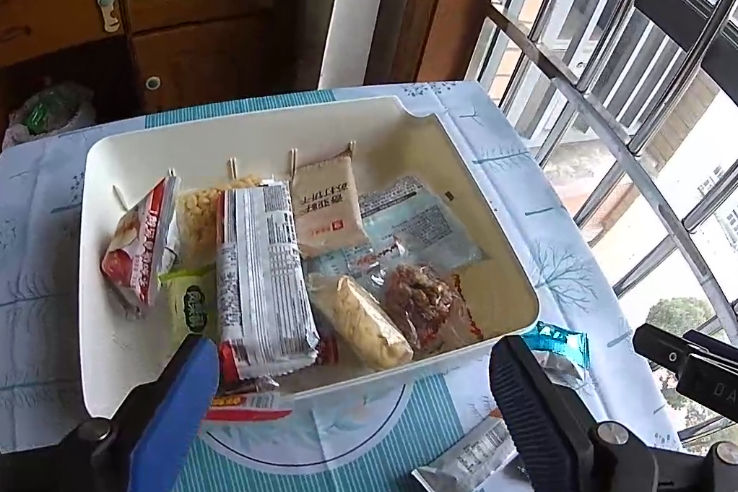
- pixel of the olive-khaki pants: olive-khaki pants not found
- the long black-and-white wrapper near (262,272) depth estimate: 28.4 centimetres
